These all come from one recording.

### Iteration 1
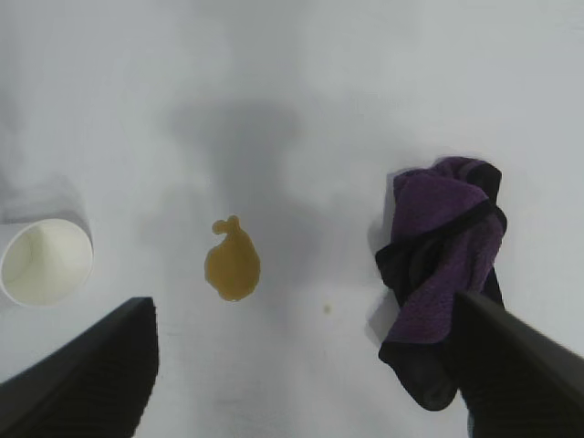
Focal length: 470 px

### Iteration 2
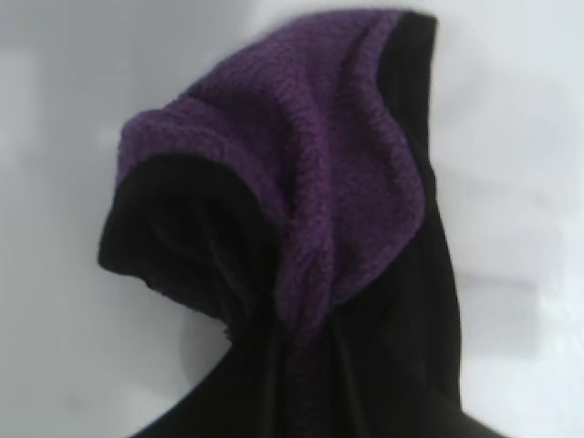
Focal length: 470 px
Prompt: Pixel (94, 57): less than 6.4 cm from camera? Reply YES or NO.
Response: NO

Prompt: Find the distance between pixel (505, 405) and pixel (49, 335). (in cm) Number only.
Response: 13.1

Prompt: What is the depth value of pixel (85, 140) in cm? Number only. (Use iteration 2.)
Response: 13.0

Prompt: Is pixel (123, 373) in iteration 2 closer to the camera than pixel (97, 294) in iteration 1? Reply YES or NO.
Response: YES

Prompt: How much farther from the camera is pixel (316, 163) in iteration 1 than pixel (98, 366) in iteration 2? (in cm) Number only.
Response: 17.4

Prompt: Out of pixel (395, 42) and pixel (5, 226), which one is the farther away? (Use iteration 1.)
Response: pixel (5, 226)

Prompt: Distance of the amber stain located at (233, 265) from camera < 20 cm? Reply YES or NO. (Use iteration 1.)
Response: NO

